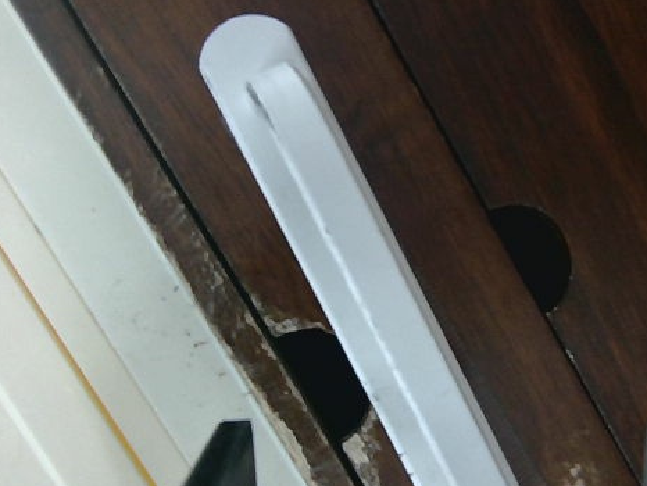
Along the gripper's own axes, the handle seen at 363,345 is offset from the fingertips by 23 mm left, 8 mm up and 29 mm forward.
